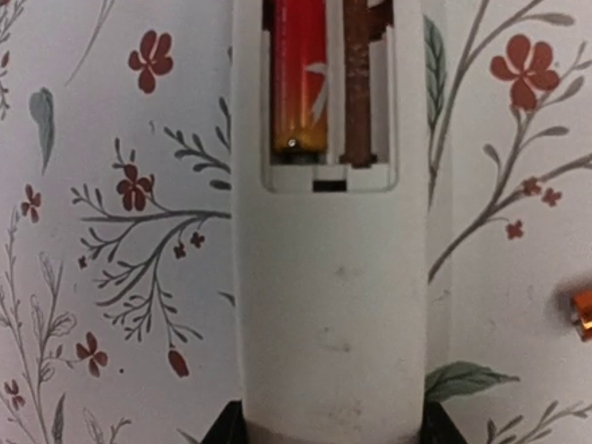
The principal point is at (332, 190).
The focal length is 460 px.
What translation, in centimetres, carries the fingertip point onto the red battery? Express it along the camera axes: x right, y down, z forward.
-0.6, -6.9, -1.4
